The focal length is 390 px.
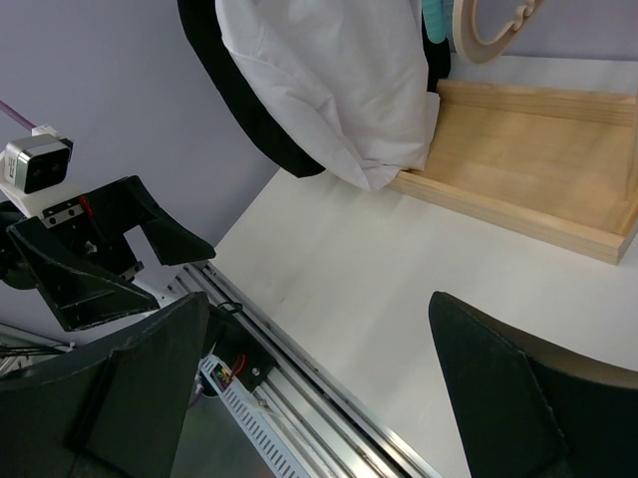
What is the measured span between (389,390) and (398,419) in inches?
1.61

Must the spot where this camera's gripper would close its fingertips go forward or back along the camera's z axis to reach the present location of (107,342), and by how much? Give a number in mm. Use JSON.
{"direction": "back", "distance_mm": 55}

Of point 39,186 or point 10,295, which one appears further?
point 10,295

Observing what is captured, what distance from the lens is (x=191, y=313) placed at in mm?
129

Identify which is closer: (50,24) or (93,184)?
(50,24)

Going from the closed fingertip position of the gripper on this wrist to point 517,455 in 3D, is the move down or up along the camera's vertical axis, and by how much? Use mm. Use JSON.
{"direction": "down", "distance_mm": 26}

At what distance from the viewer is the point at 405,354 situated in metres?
0.576

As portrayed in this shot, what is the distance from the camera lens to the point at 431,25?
0.293m

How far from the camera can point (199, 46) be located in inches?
21.97

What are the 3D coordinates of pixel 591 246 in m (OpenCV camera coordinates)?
(0.341, 0.004, 0.491)

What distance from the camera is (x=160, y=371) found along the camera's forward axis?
0.343ft

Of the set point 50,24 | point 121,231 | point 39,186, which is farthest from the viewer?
point 50,24

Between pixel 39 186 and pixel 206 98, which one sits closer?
pixel 39 186

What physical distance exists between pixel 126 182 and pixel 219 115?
52.0 centimetres

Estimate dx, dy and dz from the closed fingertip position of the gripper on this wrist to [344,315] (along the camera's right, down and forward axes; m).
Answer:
(0.038, 0.103, 0.513)

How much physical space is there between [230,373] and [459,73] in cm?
76.4

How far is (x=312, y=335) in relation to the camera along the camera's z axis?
67.6cm

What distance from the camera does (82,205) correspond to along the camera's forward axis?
36.2 cm

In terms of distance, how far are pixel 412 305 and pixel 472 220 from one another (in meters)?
0.169

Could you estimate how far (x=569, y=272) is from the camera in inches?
20.40

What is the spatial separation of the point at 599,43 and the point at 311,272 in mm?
634

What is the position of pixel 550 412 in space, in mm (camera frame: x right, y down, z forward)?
(42, 31, 71)

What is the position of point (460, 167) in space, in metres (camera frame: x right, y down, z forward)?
(0.242, -0.134, 0.689)

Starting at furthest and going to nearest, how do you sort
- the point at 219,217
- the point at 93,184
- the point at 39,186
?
the point at 219,217
the point at 93,184
the point at 39,186

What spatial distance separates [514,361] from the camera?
84 mm

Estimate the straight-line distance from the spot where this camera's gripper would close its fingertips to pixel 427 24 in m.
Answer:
0.248

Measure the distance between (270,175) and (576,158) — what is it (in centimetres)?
67.2
